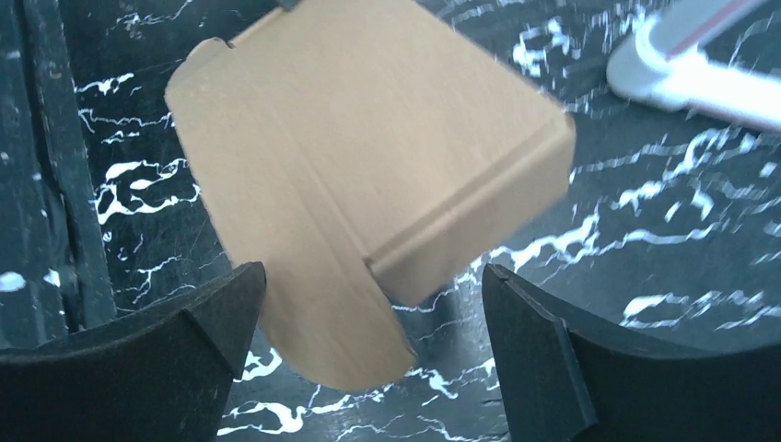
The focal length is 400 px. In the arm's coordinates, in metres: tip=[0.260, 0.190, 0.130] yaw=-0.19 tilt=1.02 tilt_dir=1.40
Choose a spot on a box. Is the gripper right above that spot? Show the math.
Box: at (378, 149)
Going straight down, the gripper lands at: (370, 272)
Error right in the image: about 0.004 m
Error up in the image: about 0.051 m
Image right, in the arm's axes = (cos(yaw), sin(yaw)) = (cos(-0.19), sin(-0.19)) = (0.982, -0.189)
Image up, in the arm's axes = (-sin(yaw), cos(yaw)) = (0.189, 0.982)
Move = error right * image right + error up * image up = 0.004 * (0.982, -0.189) + 0.051 * (0.189, 0.982) = (0.014, 0.049) m
Target = tip + move = (0.260, 0.190) + (0.014, 0.049) = (0.274, 0.239) m
Length of the move = sqrt(0.014^2 + 0.049^2) = 0.051 m
Lined up (within 0.02 m)? 0.051 >= 0.02, so no
